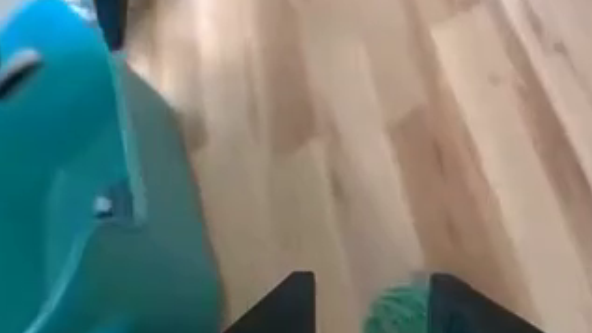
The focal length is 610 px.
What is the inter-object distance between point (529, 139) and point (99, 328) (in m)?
0.23

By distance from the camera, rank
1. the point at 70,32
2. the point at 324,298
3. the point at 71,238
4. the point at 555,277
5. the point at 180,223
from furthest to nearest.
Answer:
the point at 71,238, the point at 70,32, the point at 180,223, the point at 324,298, the point at 555,277

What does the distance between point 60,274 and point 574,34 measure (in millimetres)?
409

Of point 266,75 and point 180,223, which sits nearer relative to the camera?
point 180,223

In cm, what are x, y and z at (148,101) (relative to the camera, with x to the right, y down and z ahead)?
(-10.7, -4.6, 45.0)

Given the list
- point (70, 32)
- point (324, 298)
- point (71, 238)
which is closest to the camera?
point (324, 298)

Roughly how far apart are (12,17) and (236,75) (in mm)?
164

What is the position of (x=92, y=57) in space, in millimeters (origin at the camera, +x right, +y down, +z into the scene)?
(-151, -81, 464)

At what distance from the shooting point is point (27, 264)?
490mm

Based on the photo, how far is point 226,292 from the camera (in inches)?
15.06

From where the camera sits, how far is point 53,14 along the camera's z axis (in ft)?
1.44

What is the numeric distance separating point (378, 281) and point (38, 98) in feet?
1.08

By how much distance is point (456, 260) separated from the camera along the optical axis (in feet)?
0.98

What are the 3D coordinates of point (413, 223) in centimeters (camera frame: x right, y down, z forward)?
(6.4, 3.1, 32.2)

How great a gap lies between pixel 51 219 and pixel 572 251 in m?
0.42

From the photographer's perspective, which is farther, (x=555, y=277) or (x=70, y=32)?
(x=70, y=32)

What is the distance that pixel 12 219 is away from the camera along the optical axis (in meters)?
0.51

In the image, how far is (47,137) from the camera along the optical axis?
1.711 feet

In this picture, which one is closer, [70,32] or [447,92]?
[447,92]

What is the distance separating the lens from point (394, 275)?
12.41 inches

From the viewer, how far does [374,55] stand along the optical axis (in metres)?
0.39

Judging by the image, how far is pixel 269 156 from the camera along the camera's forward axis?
0.41 metres

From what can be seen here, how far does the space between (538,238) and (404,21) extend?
174 mm
